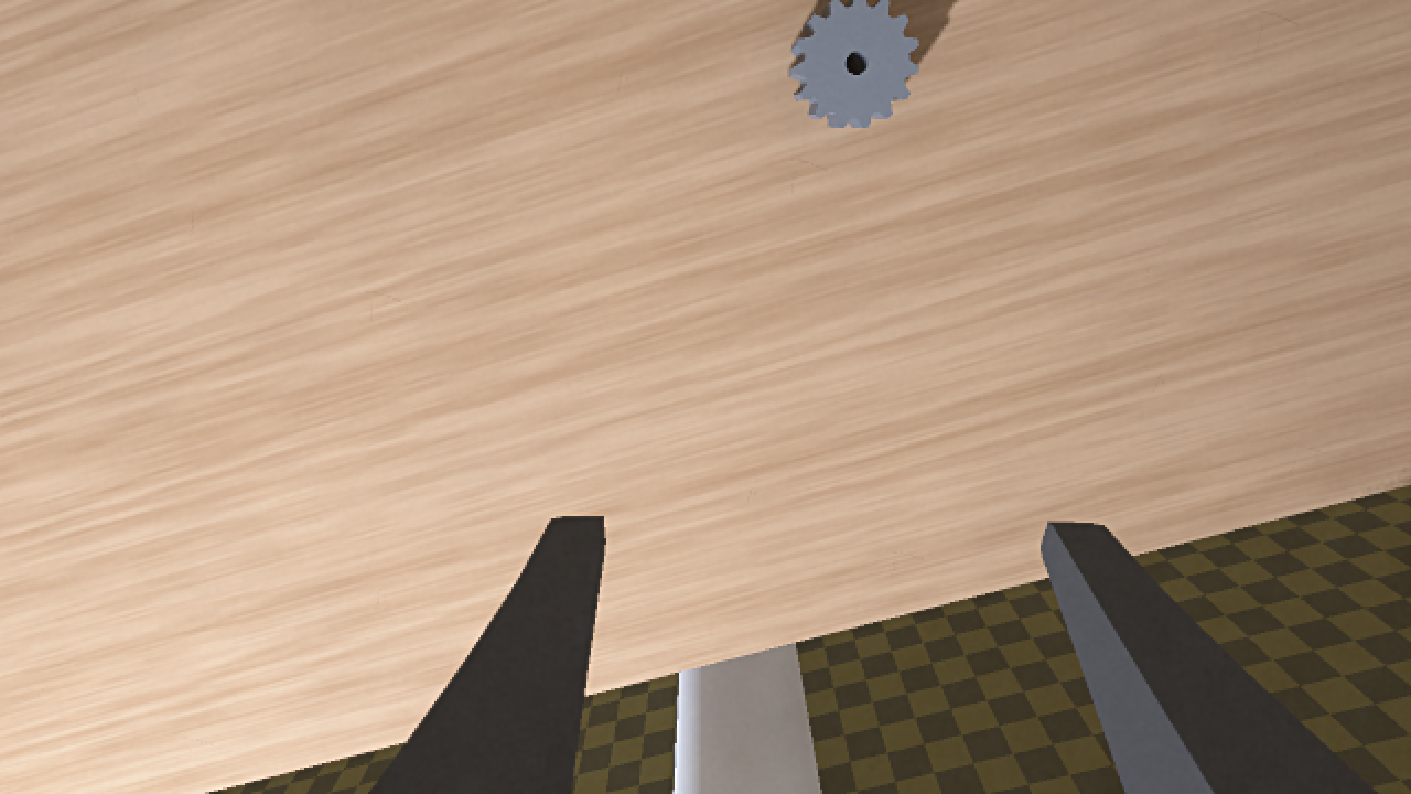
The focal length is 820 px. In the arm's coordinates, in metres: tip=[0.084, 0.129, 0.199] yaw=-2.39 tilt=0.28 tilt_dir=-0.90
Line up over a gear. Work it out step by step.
Gear: at (869, 58)
Going straight down, the gripper lands at: (748, 274)
Gap right in the picture ≈ 0.036 m
Gap up in the picture ≈ 0.073 m
Picture right, in the arm's axes = (cos(yaw), sin(yaw)) = (cos(-2.39), sin(-2.39)) = (-0.731, -0.683)
Picture up, in the arm's axes = (-sin(yaw), cos(yaw)) = (0.683, -0.731)
Move = gap right × picture right + gap up × picture up = 0.036 × (-0.731, -0.683) + 0.073 × (0.683, -0.731) = (0.024, -0.078) m
Goal = tip + move = (0.084, 0.129) + (0.024, -0.078) = (0.108, 0.051) m
Distance to move = √(0.024² + (-0.078)²) = 0.082 m
Lined up before the move (within 0.02 m)? 0.082 ≥ 0.02, so no
